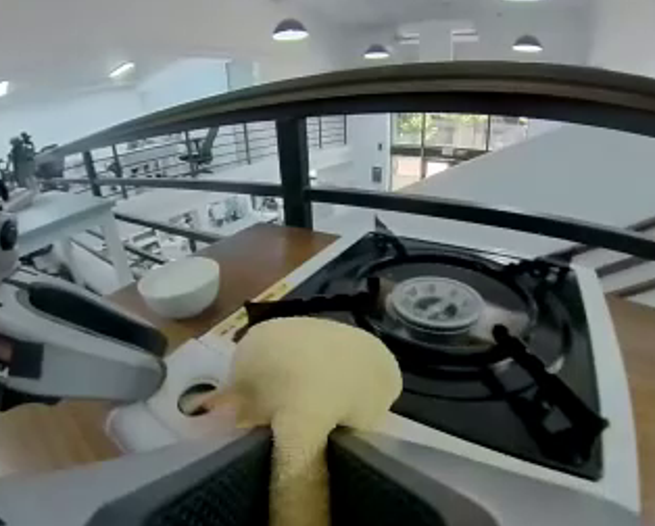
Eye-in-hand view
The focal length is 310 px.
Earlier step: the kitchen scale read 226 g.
Prompt: Range to the dark railing at pixel column 574, row 105? Use cm.
Response: 35.0

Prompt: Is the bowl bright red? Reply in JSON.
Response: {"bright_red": false, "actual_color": "white"}

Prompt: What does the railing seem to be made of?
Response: It seems to be made of dark-painted metal.

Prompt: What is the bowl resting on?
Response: A brown wooden surface

Prompt: what is distance between the stove at pixel column 472, row 322 and the spot at pixel column 274, row 370
Use cm.
Response: 14.8

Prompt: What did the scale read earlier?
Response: 226 g

Prompt: At what distance from the camera does the stove at pixel column 472, row 322 appear? Use cm.
Response: 20.1

